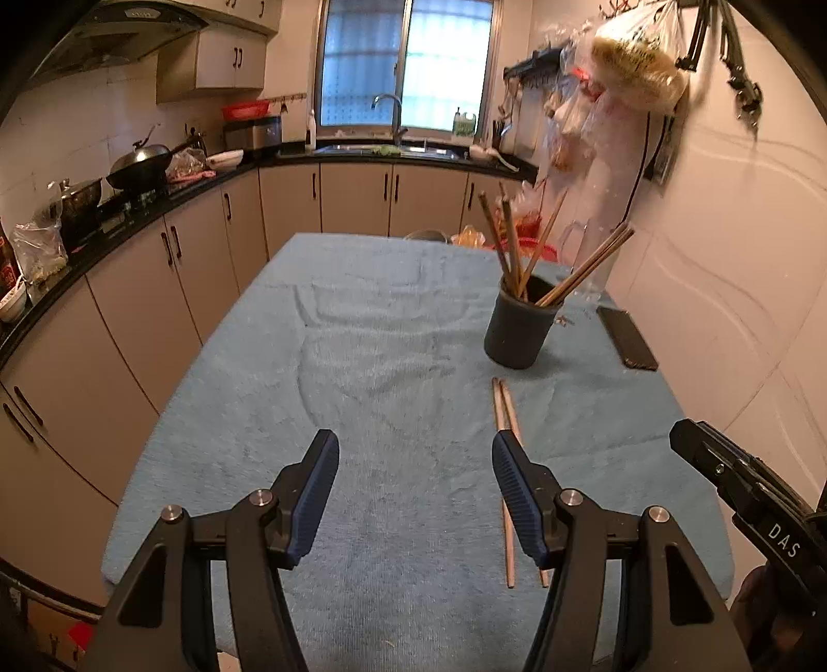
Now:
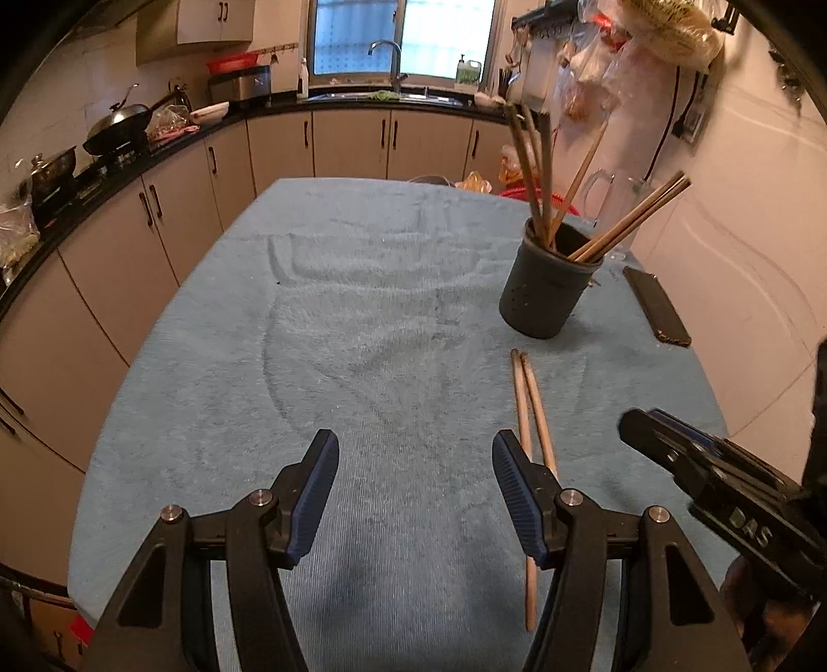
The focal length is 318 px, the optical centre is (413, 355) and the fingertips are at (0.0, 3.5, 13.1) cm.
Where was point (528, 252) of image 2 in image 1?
[503, 301]
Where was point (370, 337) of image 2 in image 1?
[382, 368]
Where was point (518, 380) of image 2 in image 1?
[497, 400]
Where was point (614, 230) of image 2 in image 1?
[569, 279]
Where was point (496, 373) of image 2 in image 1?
[480, 395]
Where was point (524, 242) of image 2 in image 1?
[500, 293]
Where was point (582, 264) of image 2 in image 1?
[546, 308]
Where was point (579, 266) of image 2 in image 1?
[543, 310]
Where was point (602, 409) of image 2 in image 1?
[569, 421]
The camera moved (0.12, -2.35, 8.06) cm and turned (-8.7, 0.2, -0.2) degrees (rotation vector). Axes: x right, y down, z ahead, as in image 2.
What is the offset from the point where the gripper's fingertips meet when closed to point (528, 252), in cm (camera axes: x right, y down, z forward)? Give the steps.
Match in image 1: (503, 301)
Lens distortion: too large to triangulate
Depth ≈ 25.0 cm
Right of the camera ≈ 9.9 cm
Down from the camera ≈ -8.8 cm
Offset = (right, down, depth) − fingertips = (9.9, -8.8, 25.0) − (0.0, 3.5, 13.1) = (9.9, -12.3, 11.9) cm
Is that point where the fingertips would close? no
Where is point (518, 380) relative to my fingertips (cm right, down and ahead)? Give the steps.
Match in image 1: (497, 400)
Lens distortion: small
Without the rotation = (497, 400) rotated by (8.7, -0.2, 0.2) degrees = (495, 352)
Shift in y = 352 − 380 = -28 px
Pixels from centre = 352 − 355 = -3 px
Depth = (focal length × move down − pixels from centre × move ahead) / shift = (318 × (-2.35) − (-3) × 8.06) / (-28) = (-747.3 − (-24.18)) / (-28) = -723.12 / (-28) = 25.8 cm
Right of the camera ≈ 8.9 cm
Down from the camera ≈ 2.2 cm
Offset = (right, down, depth) − fingertips = (8.9, 2.2, 25.8) − (0.0, 3.5, 13.1) = (8.9, -1.3, 12.7) cm
Is that point where the fingertips would close? no
